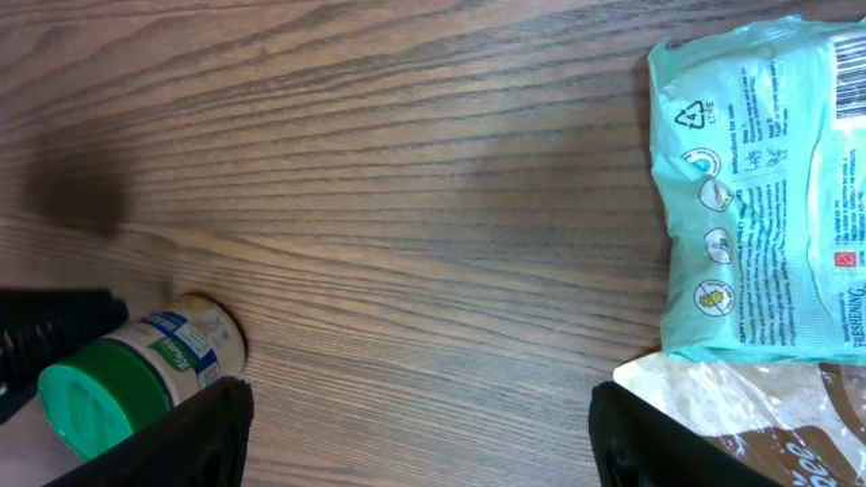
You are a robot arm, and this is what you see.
Q1. L/R offset to the green cap from the tips?
A1. Left by 15.9 cm

Q2. How deep is the green cap relative to the fingertips, in the gripper's pointing direction?
A2. Approximately 8.8 cm

